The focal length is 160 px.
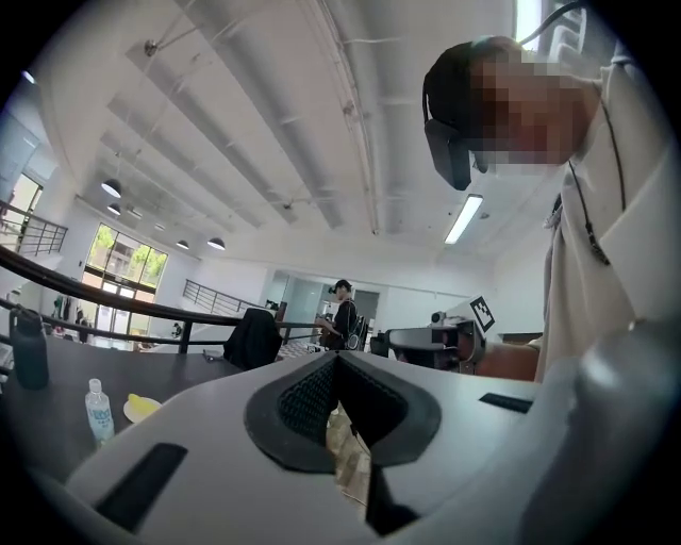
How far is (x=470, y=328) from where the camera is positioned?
19.5 centimetres

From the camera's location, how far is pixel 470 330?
19.4 cm

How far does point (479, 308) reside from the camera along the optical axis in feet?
0.701

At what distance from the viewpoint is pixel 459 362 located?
0.616ft
